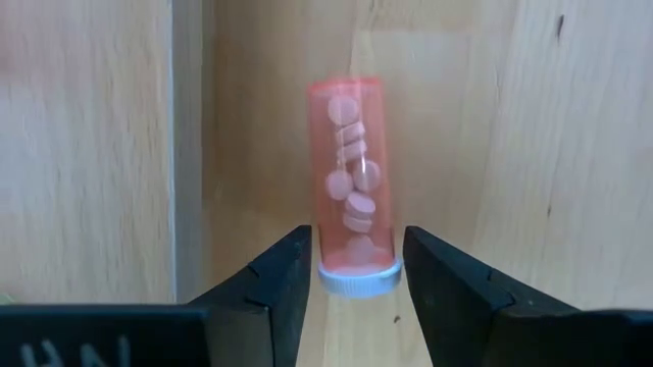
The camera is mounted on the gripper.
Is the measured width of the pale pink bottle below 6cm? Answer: yes
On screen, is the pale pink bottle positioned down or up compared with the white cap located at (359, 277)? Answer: up
